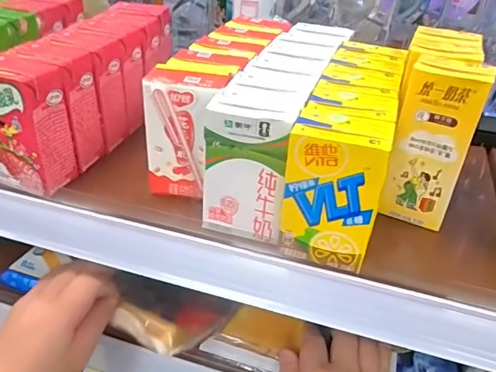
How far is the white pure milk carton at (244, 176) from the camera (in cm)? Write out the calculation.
Edge pixels: (239, 97), (218, 231)
Physical size ≈ 10.4 cm
Apparent size = √((239 - 218)² + (231 - 97)²) = 136 px
Focal length ≈ 460 px
Distance = focal length · physical size / apparent size = 460 · 10.4 / 136 = 35.2 cm
